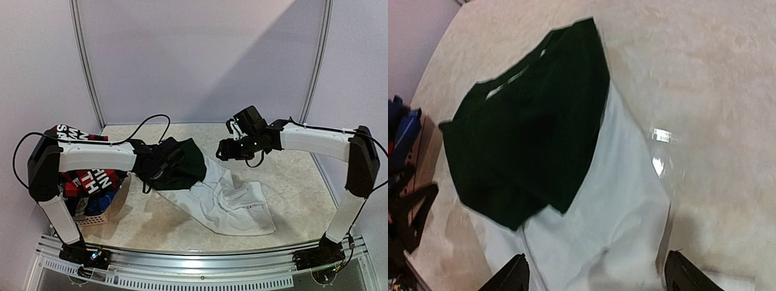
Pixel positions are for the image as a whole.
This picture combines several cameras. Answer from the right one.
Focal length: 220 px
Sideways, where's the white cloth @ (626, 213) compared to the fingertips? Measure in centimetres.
Maybe 3.3 cm right.
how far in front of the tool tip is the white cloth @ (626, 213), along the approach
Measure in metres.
0.114 m from the fingertips.
